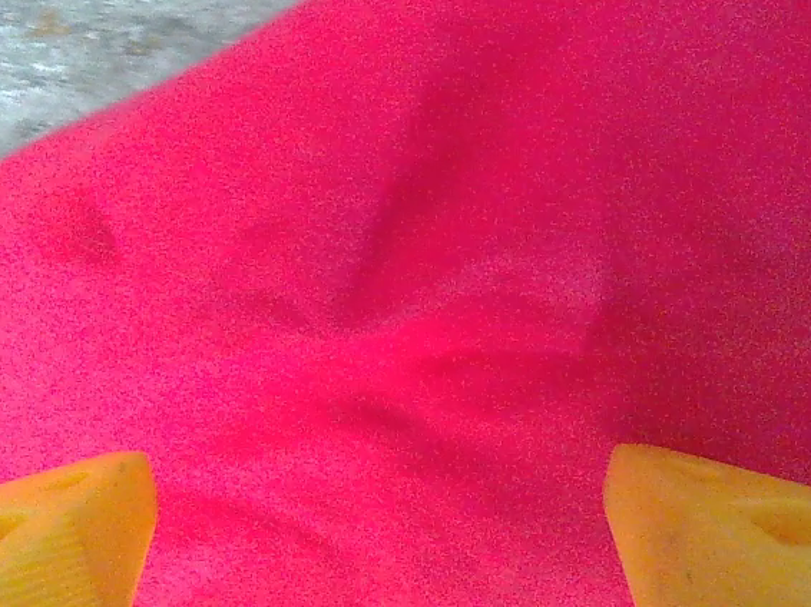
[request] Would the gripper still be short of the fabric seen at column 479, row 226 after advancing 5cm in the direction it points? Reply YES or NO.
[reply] NO
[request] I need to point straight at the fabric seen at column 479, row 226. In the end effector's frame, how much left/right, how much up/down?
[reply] You'd move 20mm right and 31mm up.
